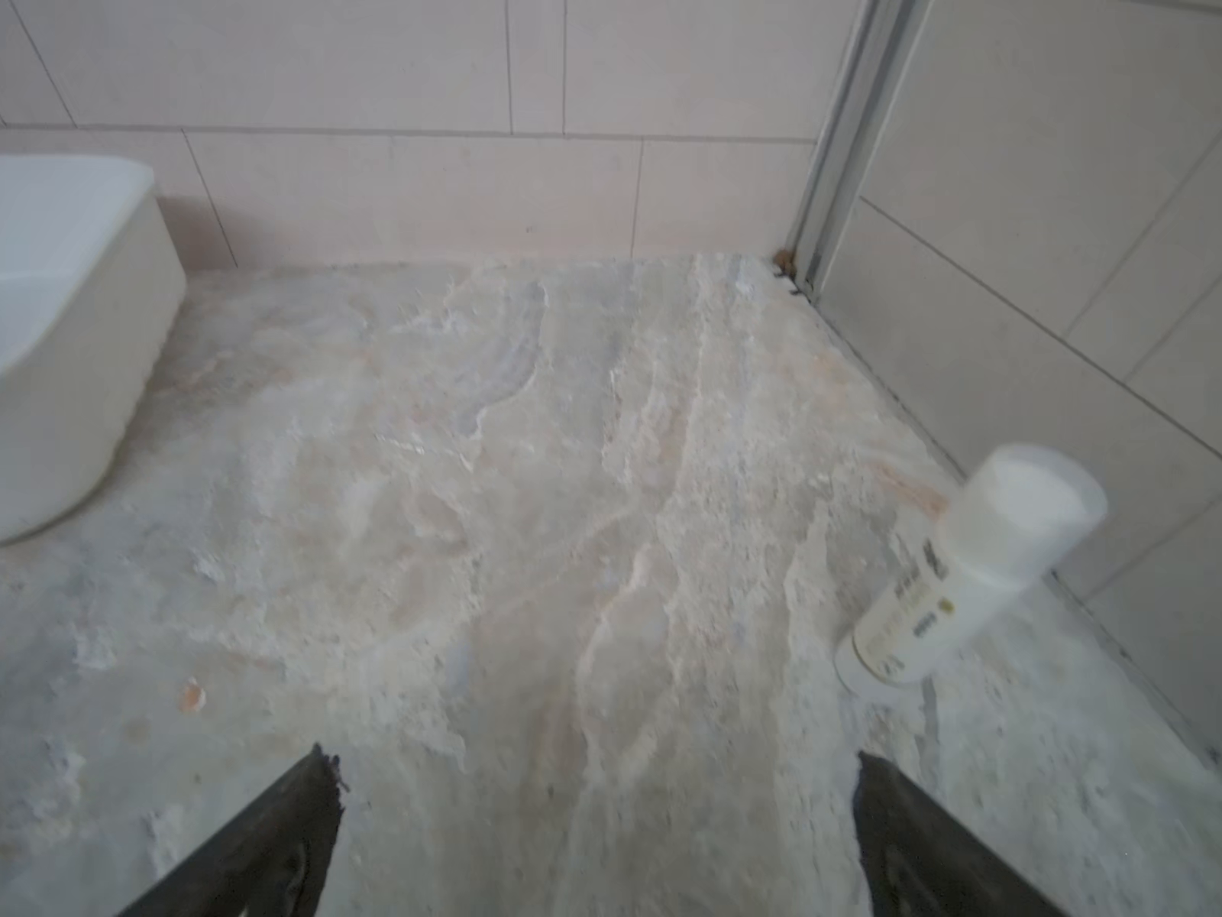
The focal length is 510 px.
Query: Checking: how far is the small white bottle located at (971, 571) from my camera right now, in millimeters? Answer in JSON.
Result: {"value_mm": 136}
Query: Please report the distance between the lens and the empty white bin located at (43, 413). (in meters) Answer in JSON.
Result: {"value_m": 0.189}
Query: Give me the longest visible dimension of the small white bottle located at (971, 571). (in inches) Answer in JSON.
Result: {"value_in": 3.8}
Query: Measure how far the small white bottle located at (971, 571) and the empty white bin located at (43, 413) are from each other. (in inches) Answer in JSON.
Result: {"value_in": 12.2}
